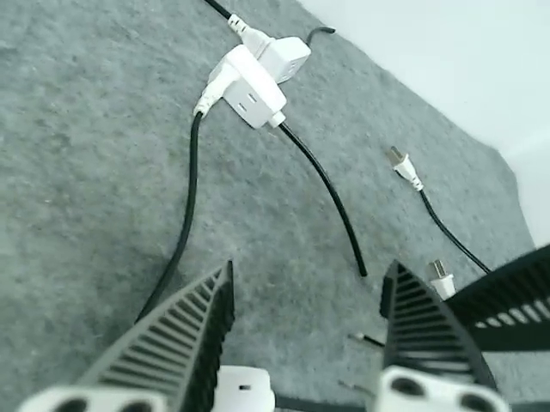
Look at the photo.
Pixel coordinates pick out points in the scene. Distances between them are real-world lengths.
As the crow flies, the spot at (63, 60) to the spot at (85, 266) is 11.4 cm.
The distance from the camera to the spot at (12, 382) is 13.8 cm.
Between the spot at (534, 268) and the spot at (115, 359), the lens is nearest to the spot at (115, 359).
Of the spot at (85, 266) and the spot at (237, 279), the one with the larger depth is the spot at (237, 279).
